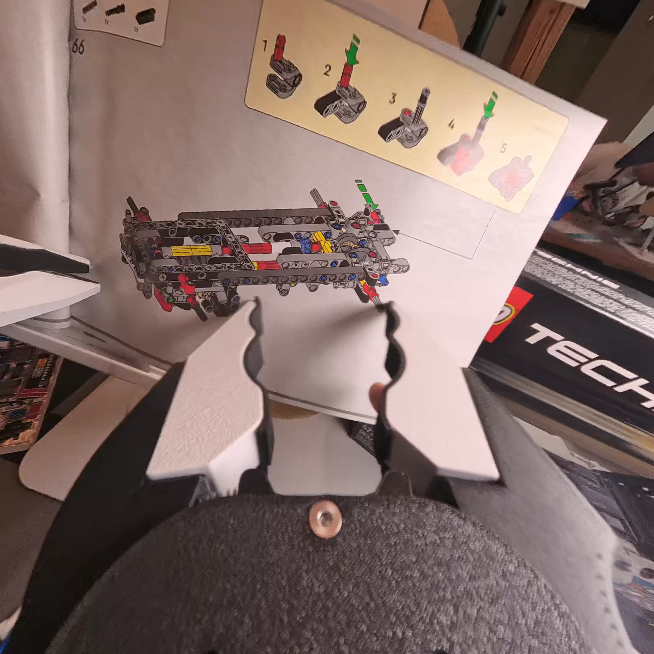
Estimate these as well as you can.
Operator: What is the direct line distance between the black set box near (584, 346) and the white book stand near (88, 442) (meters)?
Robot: Roughly 0.416 meters.
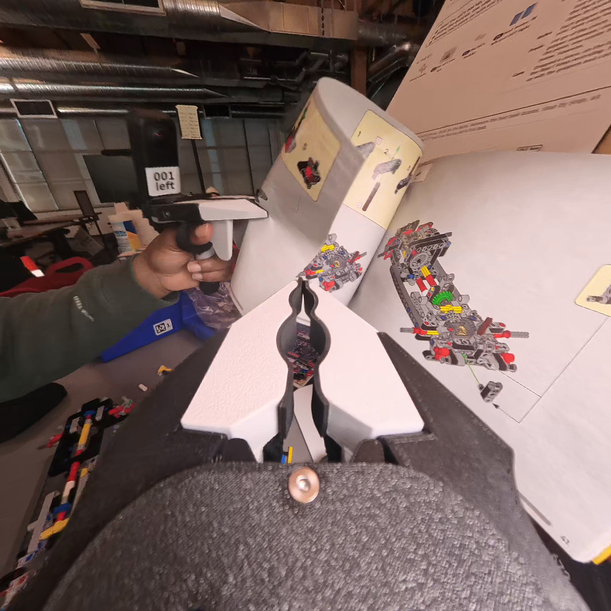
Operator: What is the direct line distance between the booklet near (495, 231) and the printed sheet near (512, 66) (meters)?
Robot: Roughly 0.158 meters.
